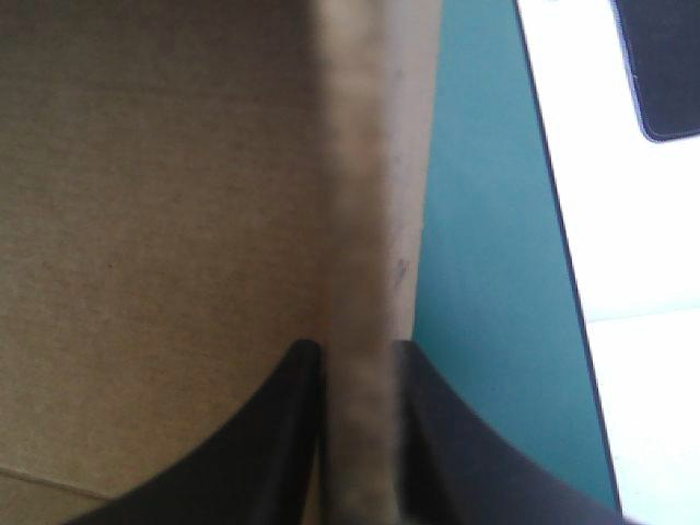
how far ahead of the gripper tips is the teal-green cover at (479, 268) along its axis 103 millimetres
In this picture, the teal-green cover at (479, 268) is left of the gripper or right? right
